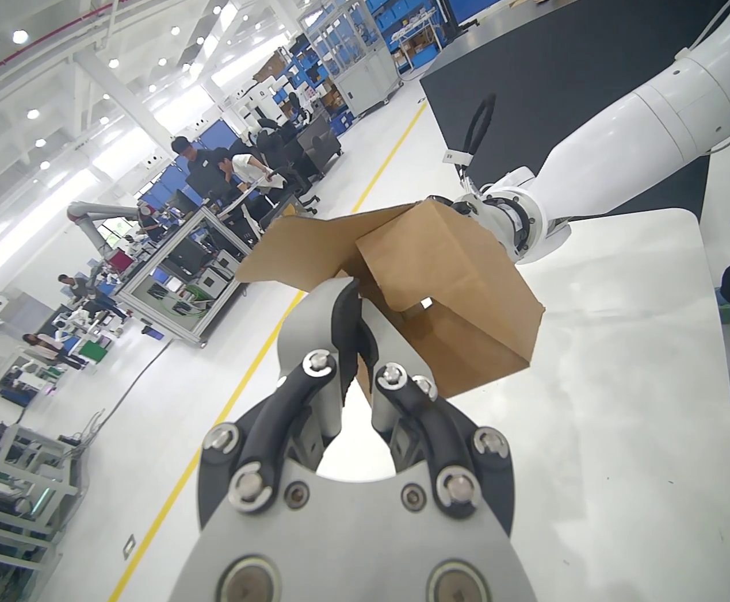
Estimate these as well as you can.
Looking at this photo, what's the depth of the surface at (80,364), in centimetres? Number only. 558.0
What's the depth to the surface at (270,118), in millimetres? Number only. 3989
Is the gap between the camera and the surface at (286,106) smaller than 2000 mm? No
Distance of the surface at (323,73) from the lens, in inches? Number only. 252.6
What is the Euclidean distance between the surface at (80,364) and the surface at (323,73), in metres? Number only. 8.814
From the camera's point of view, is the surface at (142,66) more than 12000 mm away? No
